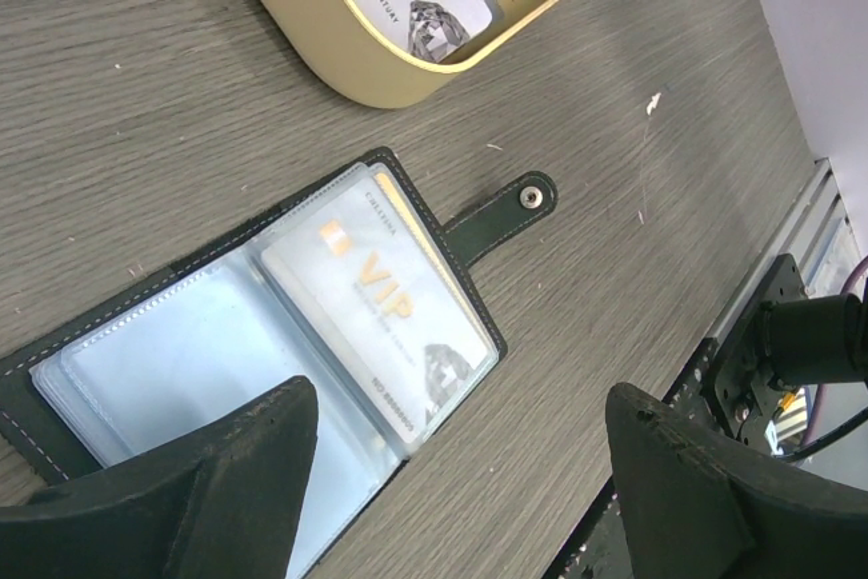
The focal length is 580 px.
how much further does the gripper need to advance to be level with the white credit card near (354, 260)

The white credit card near (354, 260): 0.065 m.

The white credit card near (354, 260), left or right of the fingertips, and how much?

0.038 m to the left or so.

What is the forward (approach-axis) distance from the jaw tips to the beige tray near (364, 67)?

Approx. 0.112 m.

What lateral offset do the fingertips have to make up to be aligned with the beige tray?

Roughly 0.033 m to the left.

